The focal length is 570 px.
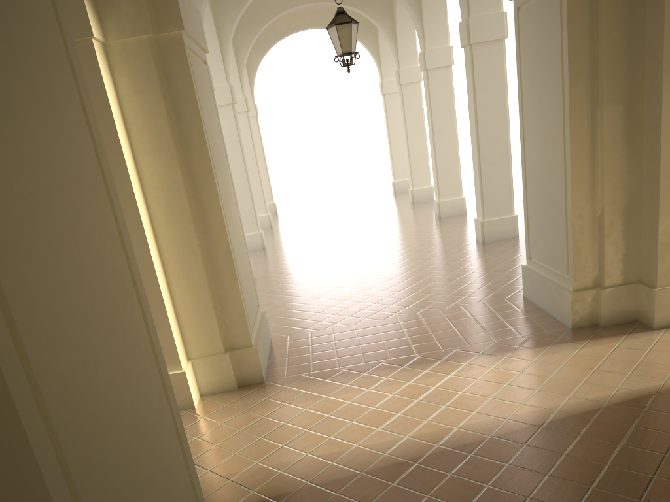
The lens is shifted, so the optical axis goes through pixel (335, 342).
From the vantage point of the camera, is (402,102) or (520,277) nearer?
(520,277)

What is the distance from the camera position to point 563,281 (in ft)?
21.5

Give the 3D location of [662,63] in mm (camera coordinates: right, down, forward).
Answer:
(3003, -2557, 5254)

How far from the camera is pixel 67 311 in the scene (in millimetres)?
2038

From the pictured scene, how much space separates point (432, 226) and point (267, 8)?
27.9ft

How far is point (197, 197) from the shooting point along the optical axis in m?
5.79

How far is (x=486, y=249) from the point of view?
35.4 feet

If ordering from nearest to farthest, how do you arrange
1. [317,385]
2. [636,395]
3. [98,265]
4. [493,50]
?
[98,265], [636,395], [317,385], [493,50]

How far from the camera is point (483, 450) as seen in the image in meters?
4.43

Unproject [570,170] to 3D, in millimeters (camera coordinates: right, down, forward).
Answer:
(2430, -1774, 5902)

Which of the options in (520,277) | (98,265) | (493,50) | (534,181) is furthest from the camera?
(493,50)

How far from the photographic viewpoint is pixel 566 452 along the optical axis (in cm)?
423

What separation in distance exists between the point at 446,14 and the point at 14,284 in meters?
14.3

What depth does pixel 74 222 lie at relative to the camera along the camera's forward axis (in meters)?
2.23

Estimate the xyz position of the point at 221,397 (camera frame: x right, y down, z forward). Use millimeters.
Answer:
(-1233, 603, 6225)

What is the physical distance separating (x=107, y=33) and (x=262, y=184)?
521 inches

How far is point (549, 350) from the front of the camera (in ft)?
19.7

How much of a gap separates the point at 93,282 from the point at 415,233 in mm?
11754

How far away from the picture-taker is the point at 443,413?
5090 mm

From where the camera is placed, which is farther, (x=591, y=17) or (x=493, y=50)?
(x=493, y=50)

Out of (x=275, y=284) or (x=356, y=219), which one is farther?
(x=356, y=219)

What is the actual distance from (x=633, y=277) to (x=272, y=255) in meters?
9.03

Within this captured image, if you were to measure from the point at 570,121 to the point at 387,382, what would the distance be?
3205 millimetres
